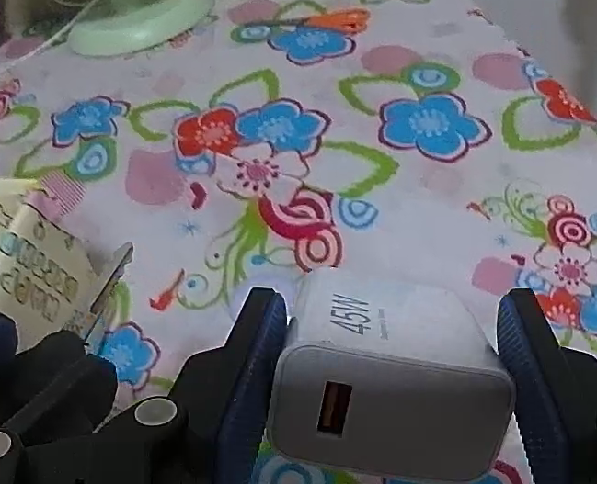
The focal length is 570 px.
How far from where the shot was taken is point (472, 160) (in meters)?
0.364

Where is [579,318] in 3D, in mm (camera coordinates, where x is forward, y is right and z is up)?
(268, 143, -44)

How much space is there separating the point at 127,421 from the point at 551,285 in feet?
0.838

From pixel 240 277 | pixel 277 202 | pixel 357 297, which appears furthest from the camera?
pixel 277 202

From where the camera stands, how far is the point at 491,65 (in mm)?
443

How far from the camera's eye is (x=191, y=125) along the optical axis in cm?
43.4

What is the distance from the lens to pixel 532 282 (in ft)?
0.934

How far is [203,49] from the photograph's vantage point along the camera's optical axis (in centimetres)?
52.3

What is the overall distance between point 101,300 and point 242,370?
230 mm

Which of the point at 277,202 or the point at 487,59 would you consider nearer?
the point at 277,202

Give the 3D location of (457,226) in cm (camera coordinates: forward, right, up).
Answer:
(32.7, 9.4, 0.8)

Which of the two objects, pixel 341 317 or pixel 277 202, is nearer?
pixel 341 317

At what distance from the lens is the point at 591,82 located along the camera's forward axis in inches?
35.85

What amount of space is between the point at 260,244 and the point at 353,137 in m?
0.115

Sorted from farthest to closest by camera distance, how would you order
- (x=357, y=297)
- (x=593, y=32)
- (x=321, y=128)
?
1. (x=593, y=32)
2. (x=321, y=128)
3. (x=357, y=297)

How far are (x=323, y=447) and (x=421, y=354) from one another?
26mm

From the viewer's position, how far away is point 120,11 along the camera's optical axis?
566 mm

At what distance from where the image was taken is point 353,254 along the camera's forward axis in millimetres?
323

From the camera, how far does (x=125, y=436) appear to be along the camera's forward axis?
7.9 centimetres

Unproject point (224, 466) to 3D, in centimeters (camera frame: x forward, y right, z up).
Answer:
(7.8, -1.2, -3.3)

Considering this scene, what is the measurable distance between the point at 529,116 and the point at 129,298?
307 millimetres

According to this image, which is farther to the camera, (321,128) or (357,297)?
(321,128)

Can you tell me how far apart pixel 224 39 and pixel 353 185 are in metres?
0.259
